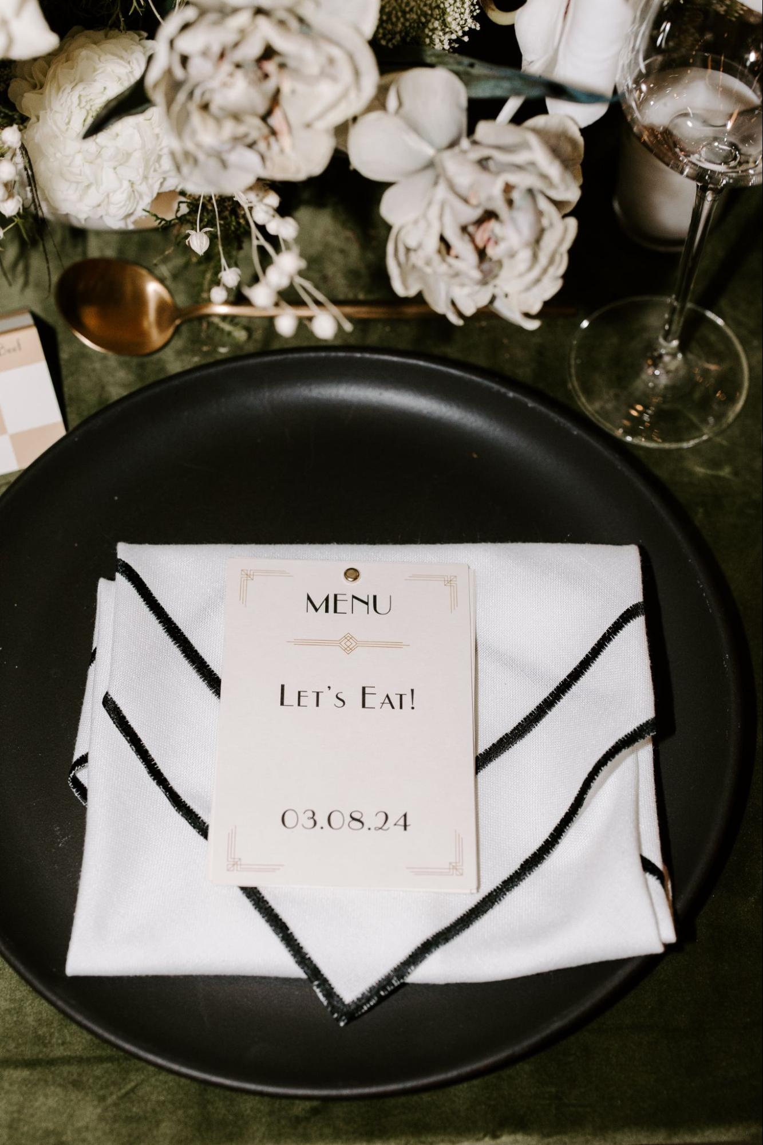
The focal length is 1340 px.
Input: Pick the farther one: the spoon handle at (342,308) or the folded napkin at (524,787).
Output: spoon handle
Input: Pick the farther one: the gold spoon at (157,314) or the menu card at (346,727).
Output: gold spoon
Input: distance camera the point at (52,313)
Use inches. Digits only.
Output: 22.3
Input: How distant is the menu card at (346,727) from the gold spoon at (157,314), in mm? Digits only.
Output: 215
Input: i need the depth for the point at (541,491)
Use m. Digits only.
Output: 0.506
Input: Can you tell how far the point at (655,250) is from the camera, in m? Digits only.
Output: 0.587
